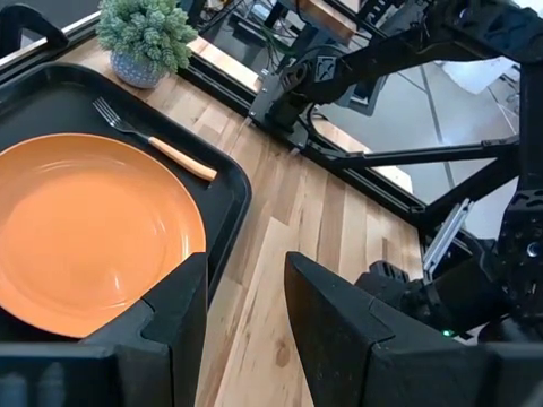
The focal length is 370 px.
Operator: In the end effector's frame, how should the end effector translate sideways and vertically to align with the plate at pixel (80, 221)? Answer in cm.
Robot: 16.6 cm to the left, 10.1 cm down.
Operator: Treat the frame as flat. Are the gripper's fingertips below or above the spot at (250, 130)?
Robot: Below.
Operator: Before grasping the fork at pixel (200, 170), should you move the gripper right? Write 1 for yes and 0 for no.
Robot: 0
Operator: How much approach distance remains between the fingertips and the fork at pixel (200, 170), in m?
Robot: ~0.435 m.
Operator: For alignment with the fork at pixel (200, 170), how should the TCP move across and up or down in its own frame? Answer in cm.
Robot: 3.6 cm to the left, 7.9 cm down.
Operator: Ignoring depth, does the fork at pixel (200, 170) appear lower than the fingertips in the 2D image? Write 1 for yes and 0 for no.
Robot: 0.
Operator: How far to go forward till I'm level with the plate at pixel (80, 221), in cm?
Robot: ~28.7 cm.
